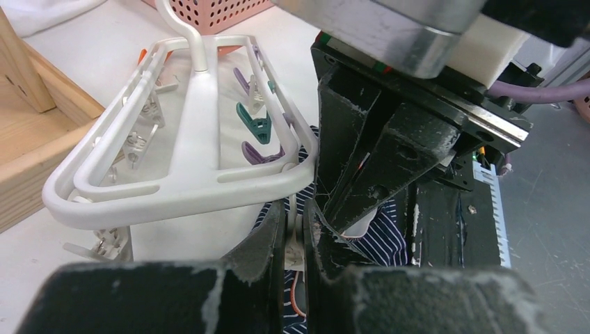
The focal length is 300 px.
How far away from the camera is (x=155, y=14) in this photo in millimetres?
472

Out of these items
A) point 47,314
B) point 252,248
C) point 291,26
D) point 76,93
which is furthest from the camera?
point 291,26

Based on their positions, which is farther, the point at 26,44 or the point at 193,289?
the point at 26,44

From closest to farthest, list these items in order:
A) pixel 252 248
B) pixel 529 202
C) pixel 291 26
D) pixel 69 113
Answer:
1. pixel 252 248
2. pixel 69 113
3. pixel 529 202
4. pixel 291 26

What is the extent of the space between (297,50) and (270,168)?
41.9cm

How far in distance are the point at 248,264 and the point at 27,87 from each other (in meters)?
0.351

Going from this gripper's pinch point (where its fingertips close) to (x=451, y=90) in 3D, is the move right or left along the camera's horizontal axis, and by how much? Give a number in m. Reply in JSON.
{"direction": "right", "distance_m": 0.054}

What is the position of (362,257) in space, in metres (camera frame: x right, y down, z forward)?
(0.016, 0.023, 0.078)

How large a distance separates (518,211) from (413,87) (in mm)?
427

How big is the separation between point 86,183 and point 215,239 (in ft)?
0.567

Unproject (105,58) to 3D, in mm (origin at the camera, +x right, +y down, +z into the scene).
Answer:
(-256, -144, 392)

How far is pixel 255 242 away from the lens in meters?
0.091

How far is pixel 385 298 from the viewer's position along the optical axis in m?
0.032

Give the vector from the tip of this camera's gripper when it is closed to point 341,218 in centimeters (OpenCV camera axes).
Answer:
(2.3, 0.7, 0.2)

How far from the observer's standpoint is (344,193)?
144mm

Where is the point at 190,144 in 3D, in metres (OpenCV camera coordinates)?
(-0.059, -0.013, 0.161)

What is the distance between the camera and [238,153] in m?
0.356

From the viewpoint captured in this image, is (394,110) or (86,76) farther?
(86,76)

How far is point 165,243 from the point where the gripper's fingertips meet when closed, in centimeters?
18.6

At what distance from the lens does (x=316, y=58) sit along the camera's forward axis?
11.4cm

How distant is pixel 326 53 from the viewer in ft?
0.350

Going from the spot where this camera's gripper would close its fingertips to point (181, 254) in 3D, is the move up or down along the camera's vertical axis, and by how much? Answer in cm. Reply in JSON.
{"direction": "down", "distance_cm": 6.2}

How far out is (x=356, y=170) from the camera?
13.4 cm

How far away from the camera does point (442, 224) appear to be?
37.3 centimetres

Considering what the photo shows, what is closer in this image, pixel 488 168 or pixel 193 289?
pixel 193 289

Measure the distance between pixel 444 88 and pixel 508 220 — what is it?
0.393 m

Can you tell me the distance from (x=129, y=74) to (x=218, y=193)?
342 mm
